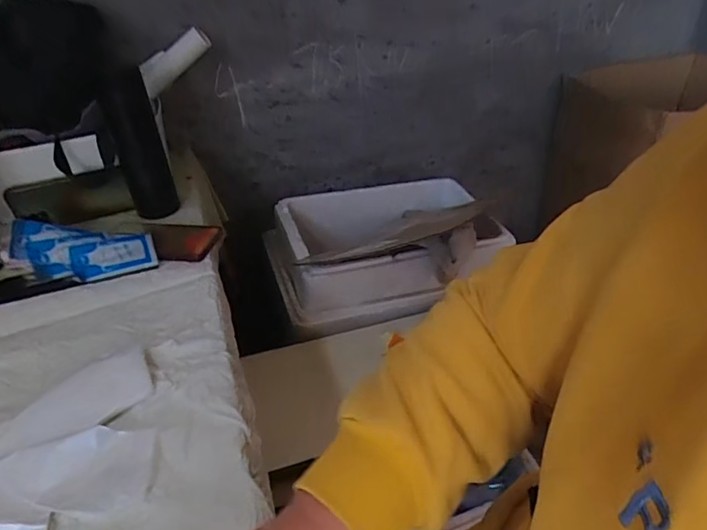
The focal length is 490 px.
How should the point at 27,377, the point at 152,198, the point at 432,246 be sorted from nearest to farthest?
the point at 27,377 < the point at 152,198 < the point at 432,246

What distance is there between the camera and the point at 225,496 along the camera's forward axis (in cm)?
38.2

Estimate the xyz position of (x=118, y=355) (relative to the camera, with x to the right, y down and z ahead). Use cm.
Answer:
(-23.1, 9.0, 49.2)

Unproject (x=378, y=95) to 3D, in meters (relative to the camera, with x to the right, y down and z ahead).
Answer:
(0.050, -0.334, 0.961)

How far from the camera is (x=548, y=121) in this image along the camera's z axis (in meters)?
1.121

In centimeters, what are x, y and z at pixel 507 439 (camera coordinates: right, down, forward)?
(10.3, 11.7, 32.4)

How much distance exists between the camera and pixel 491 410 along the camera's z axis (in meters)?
0.314

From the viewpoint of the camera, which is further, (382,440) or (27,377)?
(27,377)

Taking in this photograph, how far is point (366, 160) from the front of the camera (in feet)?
3.481

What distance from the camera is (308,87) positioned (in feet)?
3.003

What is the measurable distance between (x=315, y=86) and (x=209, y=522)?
0.759 m

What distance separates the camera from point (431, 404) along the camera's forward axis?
0.303 m

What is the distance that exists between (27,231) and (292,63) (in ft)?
1.639

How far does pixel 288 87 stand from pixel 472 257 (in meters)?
0.464

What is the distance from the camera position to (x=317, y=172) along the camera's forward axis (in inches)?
41.02

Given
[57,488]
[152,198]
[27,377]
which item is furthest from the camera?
[152,198]

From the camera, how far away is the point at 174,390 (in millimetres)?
464

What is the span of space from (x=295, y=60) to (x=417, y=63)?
23.2 cm

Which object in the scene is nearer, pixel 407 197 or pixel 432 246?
pixel 432 246

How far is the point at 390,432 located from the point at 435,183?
0.848 meters

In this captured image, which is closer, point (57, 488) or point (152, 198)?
point (57, 488)

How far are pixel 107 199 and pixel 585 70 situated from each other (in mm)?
1003

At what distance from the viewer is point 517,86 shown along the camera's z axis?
1049 mm
